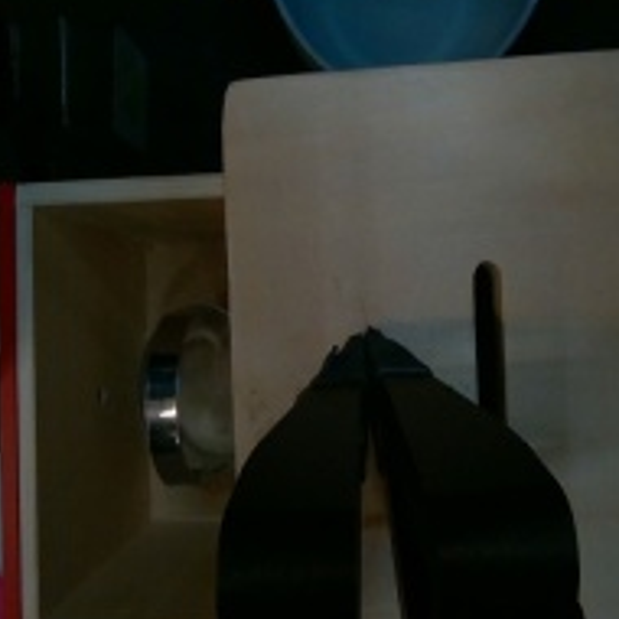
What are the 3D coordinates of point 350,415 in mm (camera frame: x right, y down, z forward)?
(8, 16, 100)

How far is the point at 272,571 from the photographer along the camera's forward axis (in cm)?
7.1

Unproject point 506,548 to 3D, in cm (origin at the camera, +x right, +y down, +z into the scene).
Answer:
(2.8, 2.5, 6.9)

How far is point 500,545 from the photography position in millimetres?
69

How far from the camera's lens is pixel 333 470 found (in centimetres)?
8.3

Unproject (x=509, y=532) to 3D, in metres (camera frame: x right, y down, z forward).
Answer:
(0.028, 0.024, 0.070)

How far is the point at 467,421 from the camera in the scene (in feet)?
0.307

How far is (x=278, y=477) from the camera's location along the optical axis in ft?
0.270

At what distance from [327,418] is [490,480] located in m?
0.033

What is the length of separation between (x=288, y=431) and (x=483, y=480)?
0.118ft

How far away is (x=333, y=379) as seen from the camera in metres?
0.116

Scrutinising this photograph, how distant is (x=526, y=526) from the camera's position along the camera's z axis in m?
0.070

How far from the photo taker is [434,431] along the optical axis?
9.2cm

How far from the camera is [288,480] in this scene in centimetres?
8.1
